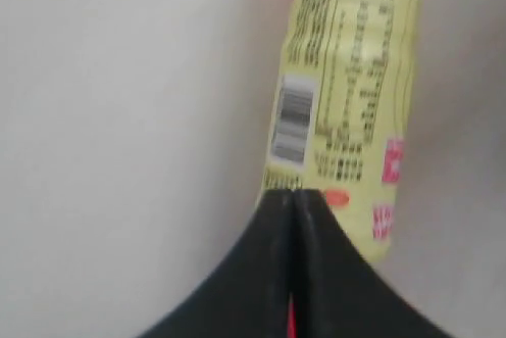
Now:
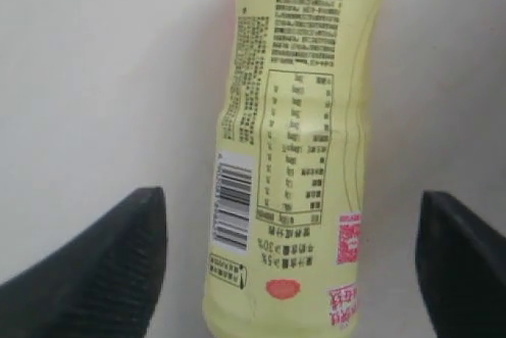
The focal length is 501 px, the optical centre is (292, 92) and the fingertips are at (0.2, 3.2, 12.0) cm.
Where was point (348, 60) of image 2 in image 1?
out of view
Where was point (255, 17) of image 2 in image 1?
out of view
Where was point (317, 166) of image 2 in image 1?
[373, 89]
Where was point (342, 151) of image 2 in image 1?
[394, 78]
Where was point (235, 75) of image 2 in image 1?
[302, 4]
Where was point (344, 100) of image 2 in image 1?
[400, 31]
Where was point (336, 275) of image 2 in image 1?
[379, 193]
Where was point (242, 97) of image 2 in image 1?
[309, 24]
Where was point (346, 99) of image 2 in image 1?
[402, 30]
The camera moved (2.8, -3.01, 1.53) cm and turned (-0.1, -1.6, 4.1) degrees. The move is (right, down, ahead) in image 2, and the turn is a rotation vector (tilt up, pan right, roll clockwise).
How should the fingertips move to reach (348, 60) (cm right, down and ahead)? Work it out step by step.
In image 1: out of view, so can't triangulate
Estimated depth ~ 17.7 cm
Right of the camera = (x - centre x) * depth / focal length = (348 - 292) * 17.7 / 501 = 2.0 cm
Down from the camera = (y - centre y) * depth / focal length = (60 - 92) * 17.7 / 501 = -1.1 cm
Offset = (right, down, depth) - fingertips = (2.0, -1.1, 17.7) - (0.2, 3.2, 12.0) = (1.8, -4.3, 5.7) cm
Between the fingers? no
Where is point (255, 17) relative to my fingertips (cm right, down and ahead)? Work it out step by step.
In image 1: out of view, so can't triangulate
Estimated depth ~ 18.2 cm
Right of the camera = (x - centre x) * depth / focal length = (255 - 292) * 18.2 / 501 = -1.3 cm
Down from the camera = (y - centre y) * depth / focal length = (17 - 92) * 18.2 / 501 = -2.7 cm
Offset = (right, down, depth) - fingertips = (-1.3, -2.7, 18.2) - (0.2, 3.2, 12.0) = (-1.5, -5.9, 6.2) cm
Between the fingers? no
